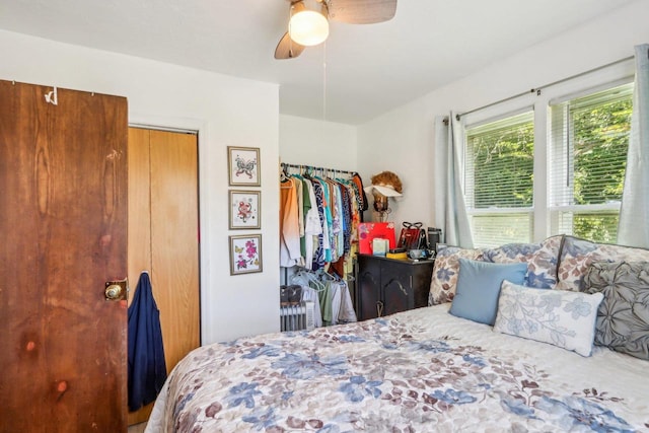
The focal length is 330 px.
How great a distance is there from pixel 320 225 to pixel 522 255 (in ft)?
5.22

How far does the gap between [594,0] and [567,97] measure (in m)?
0.51

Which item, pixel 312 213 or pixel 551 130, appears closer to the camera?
pixel 551 130

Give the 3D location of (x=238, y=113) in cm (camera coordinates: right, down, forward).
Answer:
(-68, -82, 259)

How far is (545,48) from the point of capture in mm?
2092

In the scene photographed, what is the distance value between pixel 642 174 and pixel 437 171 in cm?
131

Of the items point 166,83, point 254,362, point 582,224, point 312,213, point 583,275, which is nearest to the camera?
point 254,362

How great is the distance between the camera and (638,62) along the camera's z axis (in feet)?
5.35

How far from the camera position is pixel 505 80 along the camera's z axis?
7.67 feet

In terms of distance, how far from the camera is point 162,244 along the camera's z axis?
90.5 inches

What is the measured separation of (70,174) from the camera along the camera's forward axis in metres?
1.56

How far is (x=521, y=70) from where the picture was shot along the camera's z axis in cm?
223

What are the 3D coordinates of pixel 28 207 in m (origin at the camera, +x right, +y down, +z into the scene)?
(-1.35, -0.04, 1.49)

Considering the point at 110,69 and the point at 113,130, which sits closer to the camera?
the point at 113,130

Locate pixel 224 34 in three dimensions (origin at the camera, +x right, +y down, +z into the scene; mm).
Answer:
(-604, -1097, 1973)

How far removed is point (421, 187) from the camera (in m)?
3.06

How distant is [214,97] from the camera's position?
98.4 inches

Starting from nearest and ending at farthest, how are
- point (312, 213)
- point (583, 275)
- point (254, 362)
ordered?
point (254, 362), point (583, 275), point (312, 213)

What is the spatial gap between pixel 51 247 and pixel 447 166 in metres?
2.64

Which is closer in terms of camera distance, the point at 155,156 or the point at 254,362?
the point at 254,362

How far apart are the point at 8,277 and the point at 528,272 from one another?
102 inches

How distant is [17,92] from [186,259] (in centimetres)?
131

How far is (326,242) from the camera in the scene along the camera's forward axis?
3.03m
